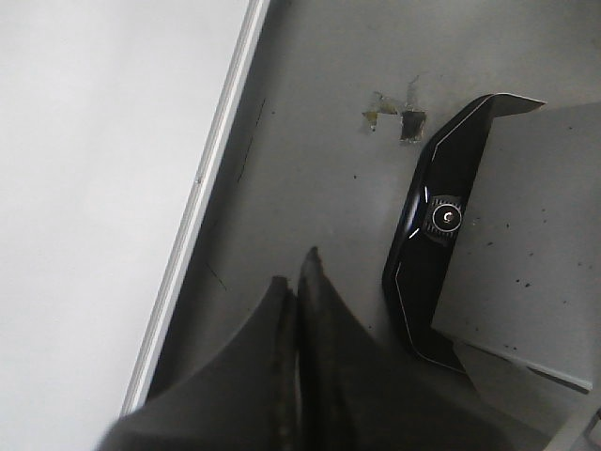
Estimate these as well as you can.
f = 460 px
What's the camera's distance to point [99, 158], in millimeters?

296

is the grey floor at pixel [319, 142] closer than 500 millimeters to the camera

no

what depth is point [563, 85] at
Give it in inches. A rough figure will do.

37

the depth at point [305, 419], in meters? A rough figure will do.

0.10

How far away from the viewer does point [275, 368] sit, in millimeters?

79

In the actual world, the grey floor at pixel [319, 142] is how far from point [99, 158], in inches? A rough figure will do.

29

